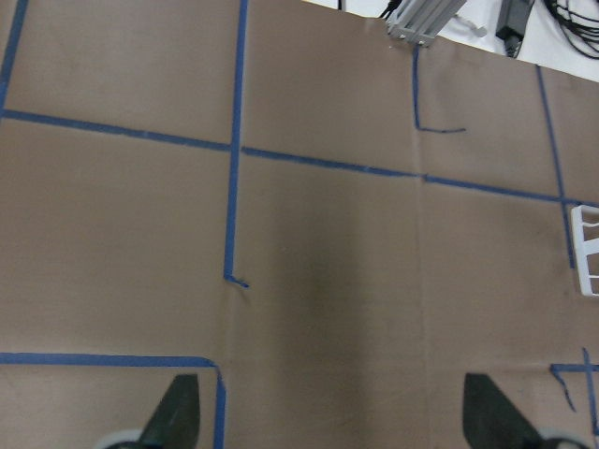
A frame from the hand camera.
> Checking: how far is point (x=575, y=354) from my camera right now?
557 mm
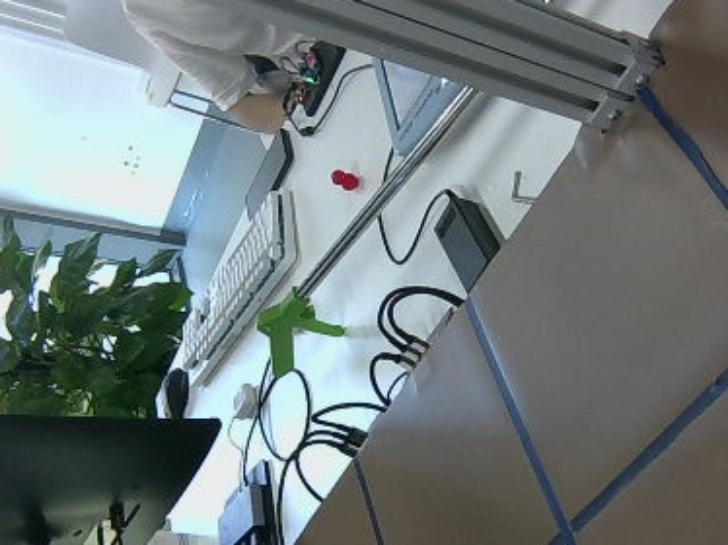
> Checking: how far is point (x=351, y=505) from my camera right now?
932 mm
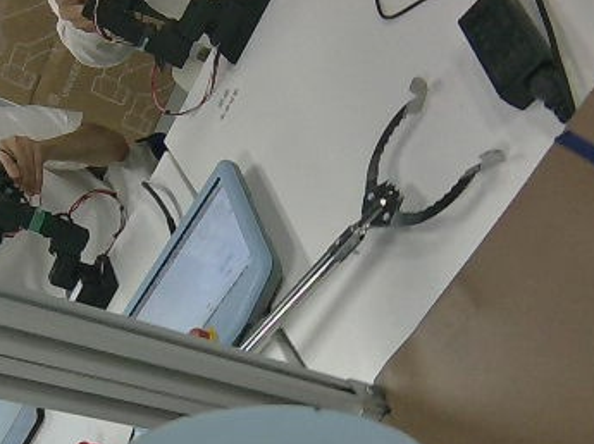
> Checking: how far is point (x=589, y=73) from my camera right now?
637 mm
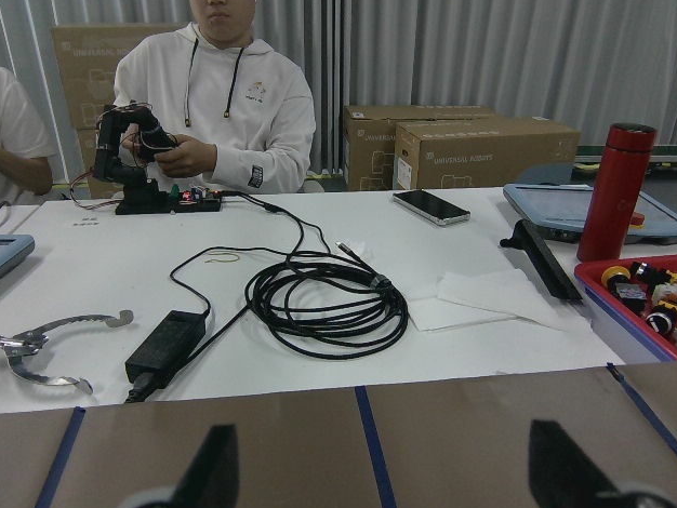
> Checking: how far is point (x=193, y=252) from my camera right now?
831 mm
